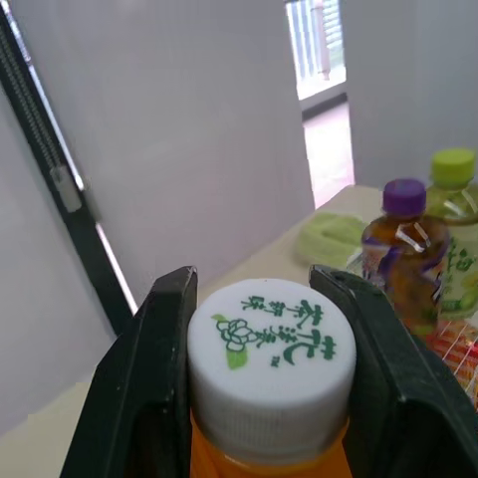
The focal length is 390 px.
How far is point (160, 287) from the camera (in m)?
0.084
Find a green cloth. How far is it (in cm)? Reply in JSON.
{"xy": [329, 238], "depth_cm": 75.2}
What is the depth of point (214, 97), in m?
0.869
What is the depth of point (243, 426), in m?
0.065
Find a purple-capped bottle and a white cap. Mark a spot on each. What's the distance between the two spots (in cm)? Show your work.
Purple-capped bottle: pixel (405, 243), depth ≈ 28.6 cm
White cap: pixel (273, 349), depth ≈ 6.9 cm
Difference in the image plane ≈ 12.7 cm
Depth difference = 28.6 - 6.9 = 21.7 cm
Straight-line distance = √(difference in the image plane² + depth difference²) = √(12.7² + 21.7²) = 25.1 cm
